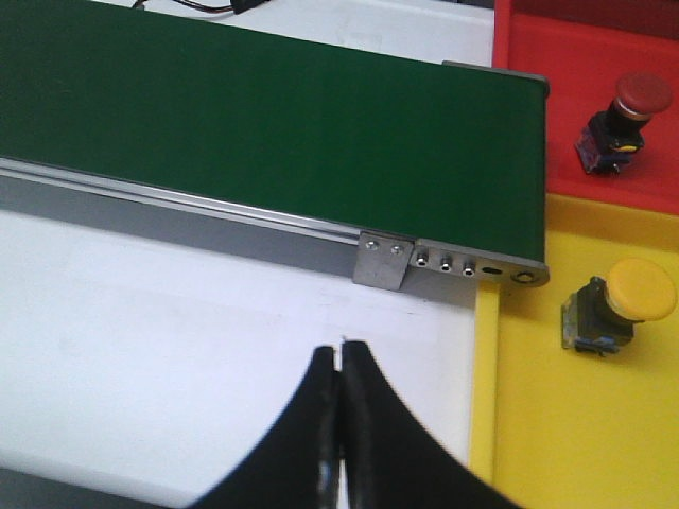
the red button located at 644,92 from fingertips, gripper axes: right by 21.0 cm, up by 4.0 cm and forward by 28.5 cm
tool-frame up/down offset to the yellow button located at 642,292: down by 5.8 cm
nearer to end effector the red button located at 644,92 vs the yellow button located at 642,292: yellow button
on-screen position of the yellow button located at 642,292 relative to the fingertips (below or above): above
